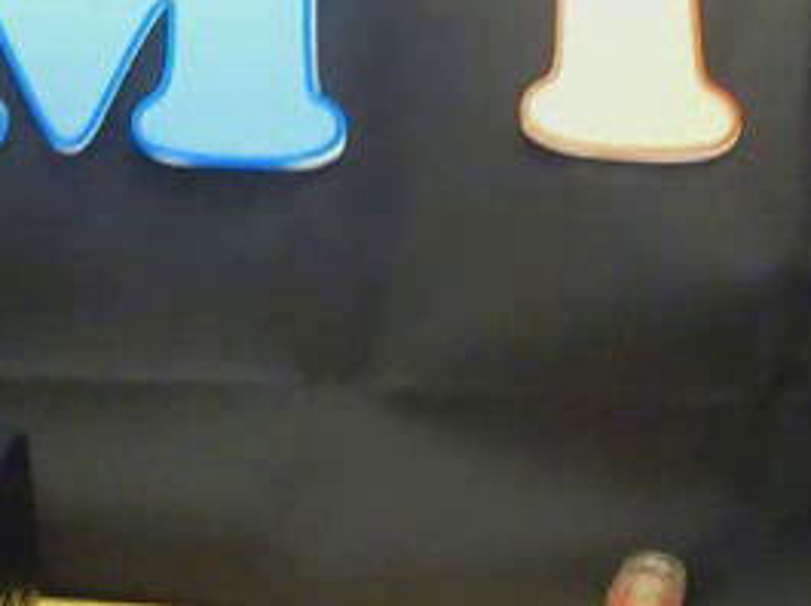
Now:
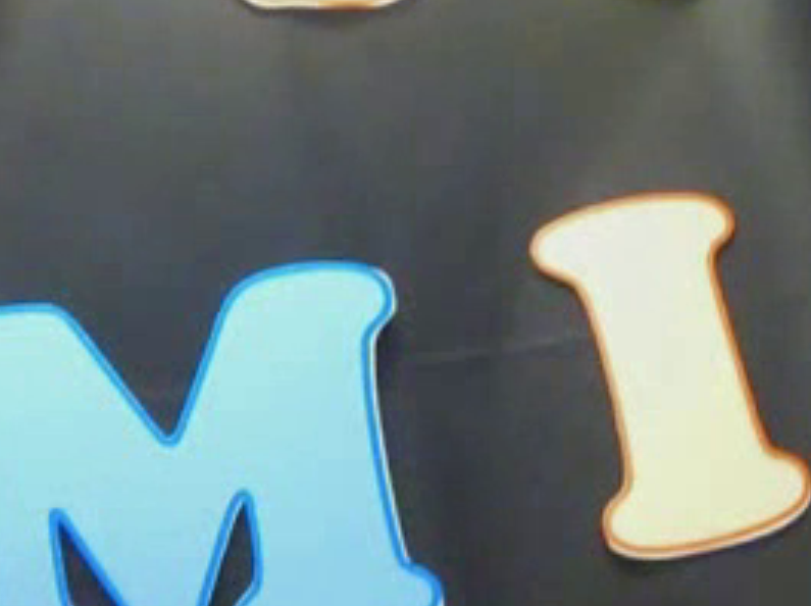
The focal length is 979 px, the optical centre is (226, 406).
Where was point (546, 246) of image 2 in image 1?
out of view
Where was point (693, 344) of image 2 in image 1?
out of view
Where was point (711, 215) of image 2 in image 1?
out of view
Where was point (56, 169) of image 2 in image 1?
out of view
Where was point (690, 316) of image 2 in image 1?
out of view
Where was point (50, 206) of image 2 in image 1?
out of view
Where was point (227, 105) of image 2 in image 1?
out of view
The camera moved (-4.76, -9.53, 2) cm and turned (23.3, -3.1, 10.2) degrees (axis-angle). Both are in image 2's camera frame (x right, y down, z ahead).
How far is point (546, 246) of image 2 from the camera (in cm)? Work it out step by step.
In image 1: out of view, so can't triangulate
Estimated depth ≈ 68.7 cm
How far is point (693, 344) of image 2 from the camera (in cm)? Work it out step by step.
In image 1: out of view, so can't triangulate
Estimated depth ≈ 67.0 cm
